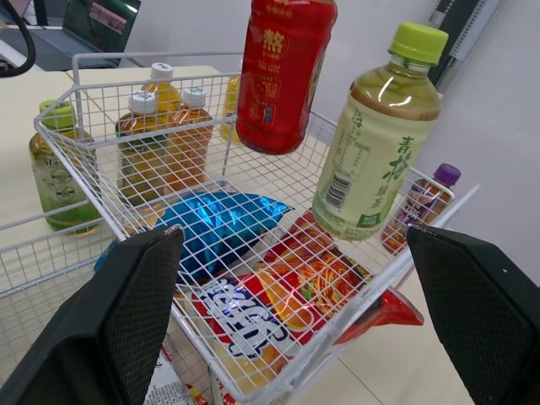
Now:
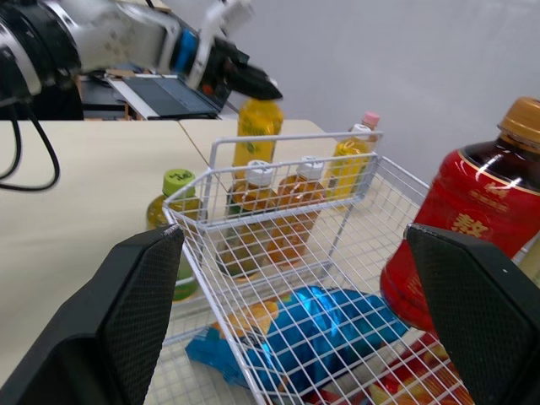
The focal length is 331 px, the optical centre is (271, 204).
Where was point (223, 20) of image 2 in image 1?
out of view
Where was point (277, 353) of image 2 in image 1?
hidden
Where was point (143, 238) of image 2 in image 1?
on the gripper
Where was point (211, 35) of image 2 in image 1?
out of view
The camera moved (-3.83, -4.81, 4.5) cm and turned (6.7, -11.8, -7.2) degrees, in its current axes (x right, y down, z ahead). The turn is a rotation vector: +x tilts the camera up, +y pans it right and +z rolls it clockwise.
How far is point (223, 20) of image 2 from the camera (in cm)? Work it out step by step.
Match in image 1: out of view, so can't triangulate
Depth by eye ≈ 33.2 cm
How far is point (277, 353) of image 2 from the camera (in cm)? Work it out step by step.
Match in image 1: hidden, so can't triangulate
Depth by eye ≈ 23.1 cm
